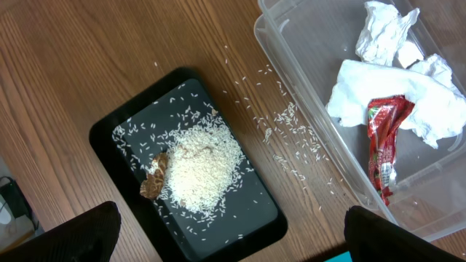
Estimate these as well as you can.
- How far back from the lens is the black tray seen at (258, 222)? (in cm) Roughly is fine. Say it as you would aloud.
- thirty-six centimetres
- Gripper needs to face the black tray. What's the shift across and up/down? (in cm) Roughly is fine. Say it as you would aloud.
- four centimetres right; twenty-one centimetres down
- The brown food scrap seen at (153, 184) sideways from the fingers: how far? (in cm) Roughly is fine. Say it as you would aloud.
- twelve centimetres left
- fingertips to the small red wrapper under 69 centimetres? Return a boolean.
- true
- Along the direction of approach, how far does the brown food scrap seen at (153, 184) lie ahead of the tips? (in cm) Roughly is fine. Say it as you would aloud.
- twenty-one centimetres
